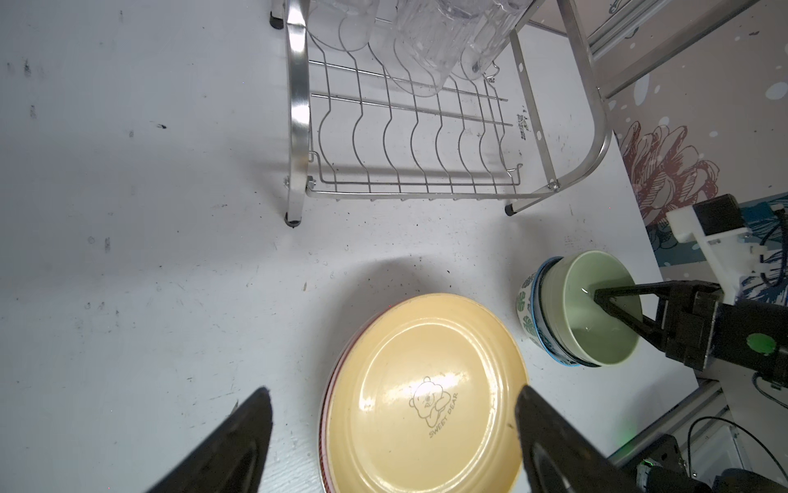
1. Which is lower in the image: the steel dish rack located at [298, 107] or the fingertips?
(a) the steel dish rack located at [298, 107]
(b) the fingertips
b
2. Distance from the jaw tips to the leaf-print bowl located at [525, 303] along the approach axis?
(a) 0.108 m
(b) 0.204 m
b
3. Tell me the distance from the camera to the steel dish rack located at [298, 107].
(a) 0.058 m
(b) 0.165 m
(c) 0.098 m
b
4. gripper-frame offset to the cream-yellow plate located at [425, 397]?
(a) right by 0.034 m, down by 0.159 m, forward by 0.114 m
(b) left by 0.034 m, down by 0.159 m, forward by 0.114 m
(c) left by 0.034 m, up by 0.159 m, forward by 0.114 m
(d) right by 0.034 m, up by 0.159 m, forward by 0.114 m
a
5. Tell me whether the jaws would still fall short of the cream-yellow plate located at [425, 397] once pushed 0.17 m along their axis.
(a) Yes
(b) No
b
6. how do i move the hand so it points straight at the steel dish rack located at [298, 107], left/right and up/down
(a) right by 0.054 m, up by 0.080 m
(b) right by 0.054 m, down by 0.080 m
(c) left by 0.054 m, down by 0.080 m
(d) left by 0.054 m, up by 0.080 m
d
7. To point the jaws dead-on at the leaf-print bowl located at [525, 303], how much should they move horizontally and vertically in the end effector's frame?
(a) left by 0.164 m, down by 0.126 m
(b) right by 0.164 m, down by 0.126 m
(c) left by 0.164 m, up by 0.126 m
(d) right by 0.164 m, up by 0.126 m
b
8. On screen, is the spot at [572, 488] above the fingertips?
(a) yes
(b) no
b
